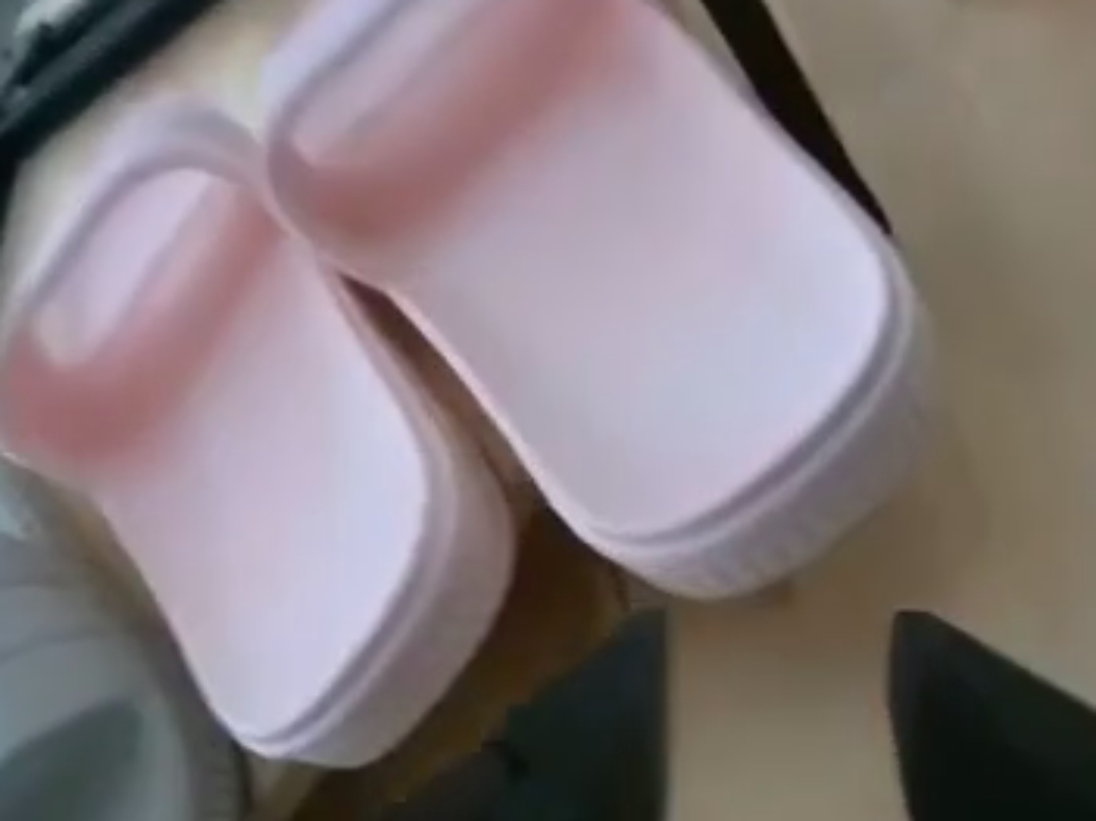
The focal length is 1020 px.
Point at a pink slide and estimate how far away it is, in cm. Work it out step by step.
Location: (532, 170)
Endpoints: (463, 377), (752, 106)
Apparent size = √((752 − 463)² + (377 − 106)²) = 396 px
Physical size ≈ 8.0 cm
Distance from the camera = focal length × physical size / apparent size = 1020 × 8.0 / 396 = 20.6 cm
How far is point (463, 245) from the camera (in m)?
0.226
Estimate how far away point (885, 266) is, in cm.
17.1
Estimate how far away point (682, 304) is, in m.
0.192
